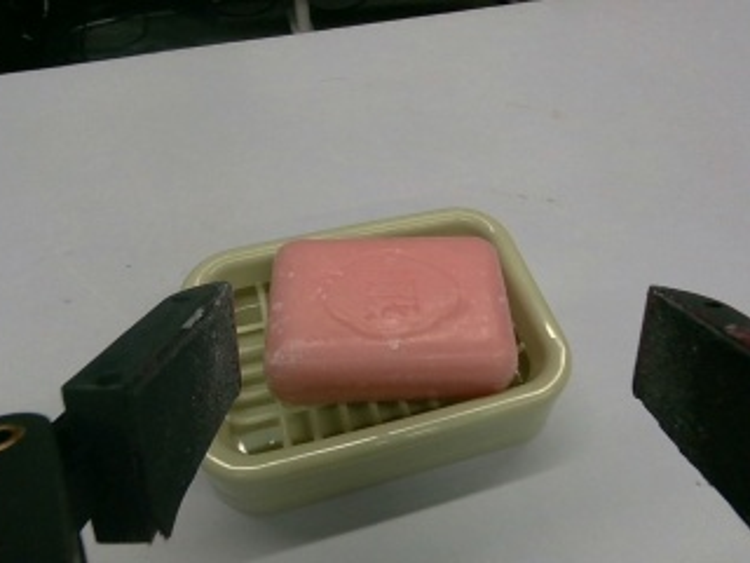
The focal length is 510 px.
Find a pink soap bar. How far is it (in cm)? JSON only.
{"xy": [387, 329], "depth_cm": 15.3}
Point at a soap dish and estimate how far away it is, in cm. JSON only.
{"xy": [294, 453], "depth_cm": 14.4}
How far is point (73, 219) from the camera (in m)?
0.231
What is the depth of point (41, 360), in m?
0.191
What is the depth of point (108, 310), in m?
0.204
